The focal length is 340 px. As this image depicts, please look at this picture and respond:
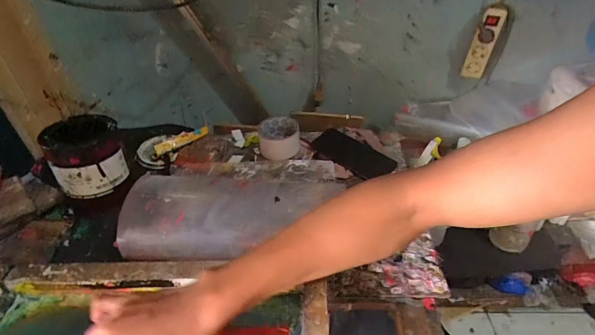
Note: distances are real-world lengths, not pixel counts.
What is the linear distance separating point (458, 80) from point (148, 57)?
0.855 meters

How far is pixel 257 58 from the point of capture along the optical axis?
3.113 feet

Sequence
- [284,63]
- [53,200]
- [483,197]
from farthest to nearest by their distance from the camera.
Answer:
[284,63]
[53,200]
[483,197]

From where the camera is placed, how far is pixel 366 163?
2.466ft

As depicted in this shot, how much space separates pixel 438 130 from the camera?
2.729 ft

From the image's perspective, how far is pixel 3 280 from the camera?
0.449 metres

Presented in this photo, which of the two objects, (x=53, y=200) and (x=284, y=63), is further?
(x=284, y=63)

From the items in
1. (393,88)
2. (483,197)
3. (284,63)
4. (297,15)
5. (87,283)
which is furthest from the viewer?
(393,88)

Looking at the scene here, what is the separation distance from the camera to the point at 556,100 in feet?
2.552

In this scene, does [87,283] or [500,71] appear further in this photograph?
[500,71]

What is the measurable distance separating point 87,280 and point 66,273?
0.106ft

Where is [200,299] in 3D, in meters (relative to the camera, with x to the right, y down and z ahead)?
(-0.084, 0.115, 0.296)

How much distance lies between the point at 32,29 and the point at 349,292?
0.782m

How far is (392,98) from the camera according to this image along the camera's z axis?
1101mm

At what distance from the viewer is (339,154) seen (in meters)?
0.733

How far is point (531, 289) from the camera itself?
3.060ft

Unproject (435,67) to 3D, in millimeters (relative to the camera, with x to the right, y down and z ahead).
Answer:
(391, -281, 961)

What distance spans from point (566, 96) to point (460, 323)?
0.689m

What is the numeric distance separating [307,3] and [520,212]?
2.374ft

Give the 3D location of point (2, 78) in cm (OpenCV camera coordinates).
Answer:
(-60.9, -18.3, 70.2)

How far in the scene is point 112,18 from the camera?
884mm

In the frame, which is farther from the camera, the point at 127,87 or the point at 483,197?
the point at 127,87

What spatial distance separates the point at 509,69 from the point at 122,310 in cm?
98.3
